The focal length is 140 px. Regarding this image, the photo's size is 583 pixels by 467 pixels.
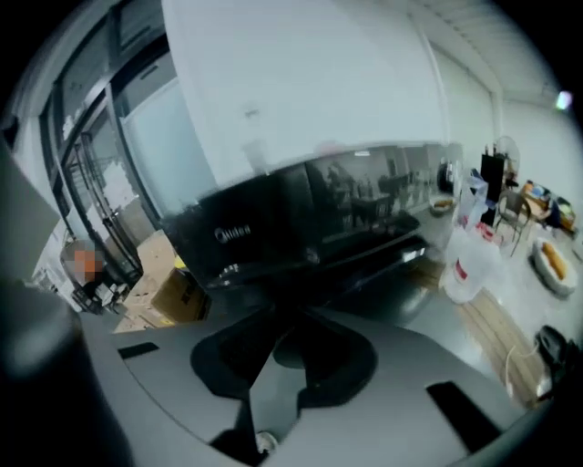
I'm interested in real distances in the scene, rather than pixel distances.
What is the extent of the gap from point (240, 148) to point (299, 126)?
39.1 cm

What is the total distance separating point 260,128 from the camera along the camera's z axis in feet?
2.324

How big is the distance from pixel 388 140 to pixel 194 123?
1369mm

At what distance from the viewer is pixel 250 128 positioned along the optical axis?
0.700 meters

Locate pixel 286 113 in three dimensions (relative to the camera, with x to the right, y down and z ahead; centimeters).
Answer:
(-1.4, -74.6, 68.0)

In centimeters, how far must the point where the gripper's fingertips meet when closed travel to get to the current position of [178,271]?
107.3

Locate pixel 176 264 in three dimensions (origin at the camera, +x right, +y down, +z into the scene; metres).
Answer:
(-0.728, 0.184, 0.738)

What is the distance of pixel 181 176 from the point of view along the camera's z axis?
1025 millimetres

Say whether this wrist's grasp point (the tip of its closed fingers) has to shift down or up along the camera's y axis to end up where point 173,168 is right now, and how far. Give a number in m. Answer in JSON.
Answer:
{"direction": "up", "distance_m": 0.673}

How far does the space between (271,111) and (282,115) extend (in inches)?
2.97

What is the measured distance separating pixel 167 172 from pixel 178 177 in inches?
5.51

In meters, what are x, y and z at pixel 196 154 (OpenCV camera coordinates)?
(-0.801, -0.703, 0.961)

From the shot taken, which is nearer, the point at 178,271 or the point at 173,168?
the point at 178,271

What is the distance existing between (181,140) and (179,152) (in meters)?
0.114

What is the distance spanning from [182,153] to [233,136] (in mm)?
644

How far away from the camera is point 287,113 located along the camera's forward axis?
68.0 cm

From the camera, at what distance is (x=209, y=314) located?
3.187ft

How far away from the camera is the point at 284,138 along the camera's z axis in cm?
75.9

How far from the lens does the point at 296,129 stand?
73.6cm

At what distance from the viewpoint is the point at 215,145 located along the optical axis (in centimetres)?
70.7

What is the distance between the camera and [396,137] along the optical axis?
31.23 inches
